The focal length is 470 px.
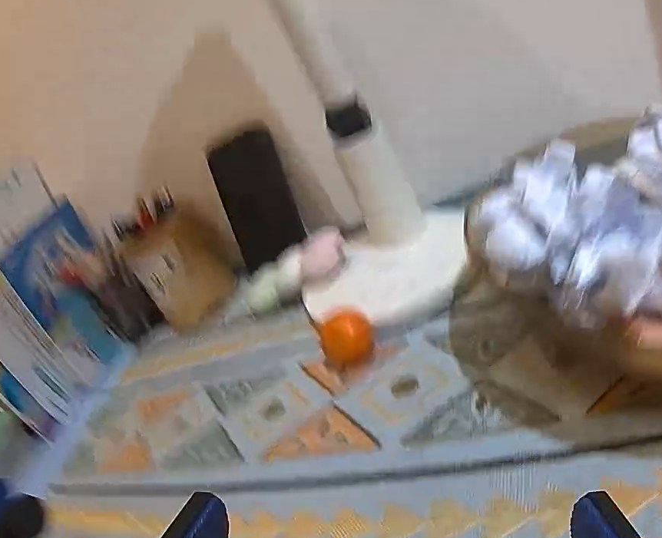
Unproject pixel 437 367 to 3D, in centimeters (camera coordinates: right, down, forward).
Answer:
(6.6, 6.1, 28.6)

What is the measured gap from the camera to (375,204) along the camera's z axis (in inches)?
15.64

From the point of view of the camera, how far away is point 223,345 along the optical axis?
1.477 ft

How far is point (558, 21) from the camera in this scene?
34.1cm

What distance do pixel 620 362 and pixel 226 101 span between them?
0.43 m

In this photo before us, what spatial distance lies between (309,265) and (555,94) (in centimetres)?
27.2

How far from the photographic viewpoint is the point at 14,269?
1.539 feet

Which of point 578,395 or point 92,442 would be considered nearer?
point 578,395

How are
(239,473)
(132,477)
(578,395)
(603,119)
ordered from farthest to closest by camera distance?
(603,119)
(132,477)
(239,473)
(578,395)

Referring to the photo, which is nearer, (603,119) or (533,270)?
(533,270)

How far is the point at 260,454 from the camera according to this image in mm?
292

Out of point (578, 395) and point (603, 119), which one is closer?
point (578, 395)

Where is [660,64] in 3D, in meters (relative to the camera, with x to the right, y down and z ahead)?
(0.283, -0.207, 0.326)

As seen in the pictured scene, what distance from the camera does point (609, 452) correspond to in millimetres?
178

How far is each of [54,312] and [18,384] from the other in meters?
0.10

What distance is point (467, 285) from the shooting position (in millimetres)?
339

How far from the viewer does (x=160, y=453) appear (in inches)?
13.79

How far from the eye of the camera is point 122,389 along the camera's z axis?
491mm

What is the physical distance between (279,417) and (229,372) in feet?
0.34

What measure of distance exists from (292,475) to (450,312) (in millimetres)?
157

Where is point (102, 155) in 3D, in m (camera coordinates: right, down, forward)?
(-0.283, -0.151, 0.529)

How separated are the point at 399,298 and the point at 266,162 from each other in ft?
0.70

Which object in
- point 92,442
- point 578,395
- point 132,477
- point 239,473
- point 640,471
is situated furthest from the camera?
point 92,442
